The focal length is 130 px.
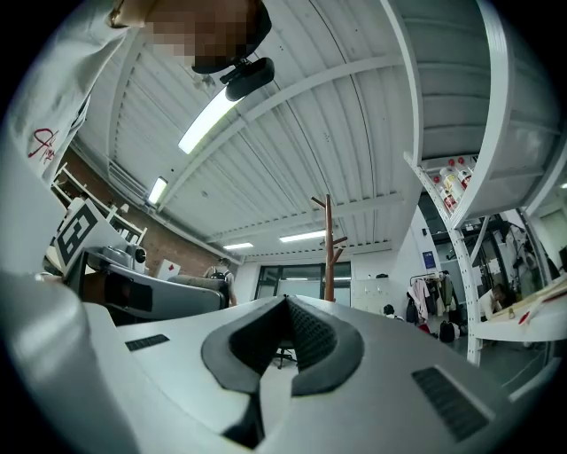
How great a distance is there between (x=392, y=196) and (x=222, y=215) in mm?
3729

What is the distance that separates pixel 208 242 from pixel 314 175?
4.21m

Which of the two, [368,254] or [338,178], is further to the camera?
[368,254]

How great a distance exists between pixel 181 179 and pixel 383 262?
5058 mm

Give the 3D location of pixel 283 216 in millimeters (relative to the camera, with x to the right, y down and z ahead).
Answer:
(-52, -267, 3008)

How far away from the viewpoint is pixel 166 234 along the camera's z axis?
3504 mm

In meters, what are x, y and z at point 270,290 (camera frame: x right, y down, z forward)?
(-0.530, 2.224, 4.571)

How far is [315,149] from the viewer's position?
1.66m

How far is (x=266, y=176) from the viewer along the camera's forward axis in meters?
2.14

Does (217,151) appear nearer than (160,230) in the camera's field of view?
Yes

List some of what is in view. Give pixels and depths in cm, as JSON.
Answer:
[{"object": "coat rack", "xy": [328, 248], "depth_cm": 56.3}]

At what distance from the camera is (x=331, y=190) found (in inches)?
86.78

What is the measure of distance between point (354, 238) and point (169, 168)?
15.448 ft

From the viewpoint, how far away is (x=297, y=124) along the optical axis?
1410 mm

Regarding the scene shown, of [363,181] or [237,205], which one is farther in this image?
[237,205]

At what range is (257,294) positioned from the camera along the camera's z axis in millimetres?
4682

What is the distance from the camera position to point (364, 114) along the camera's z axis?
1.14 metres

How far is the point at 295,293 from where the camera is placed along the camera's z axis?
4.25 m
